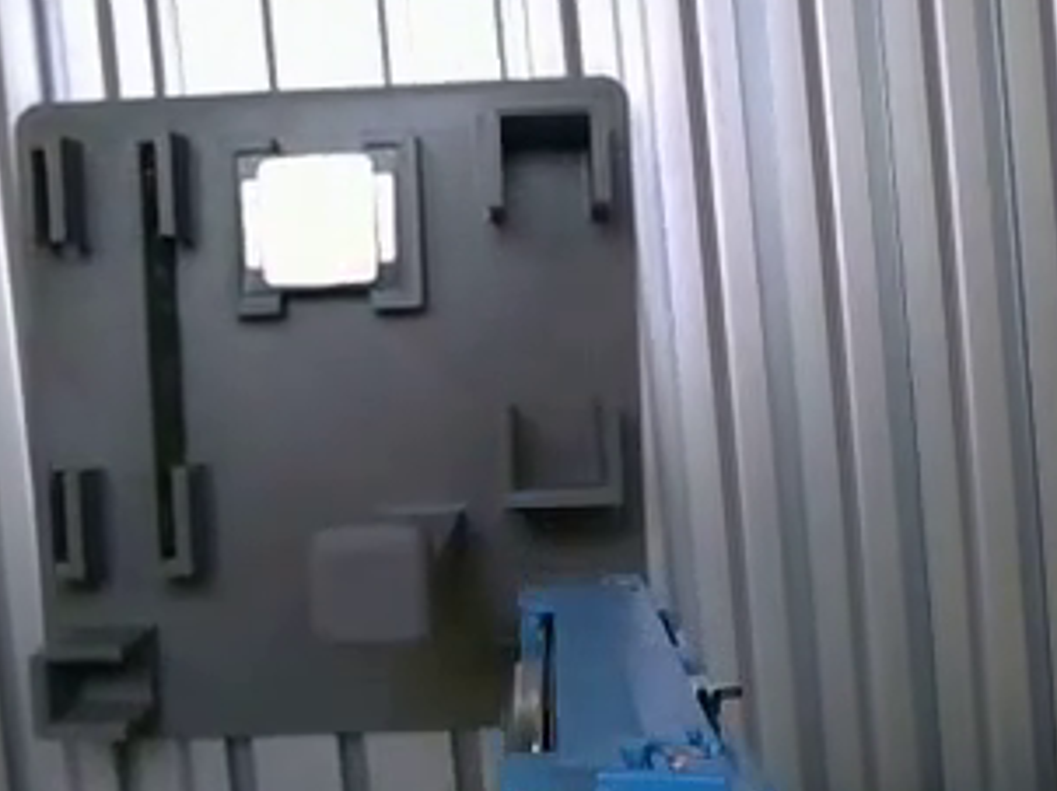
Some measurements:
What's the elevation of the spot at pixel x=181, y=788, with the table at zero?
Its height is 0.0 in.
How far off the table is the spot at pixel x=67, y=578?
It's 1.0 in up.
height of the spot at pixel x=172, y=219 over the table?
Its height is 1.2 in.
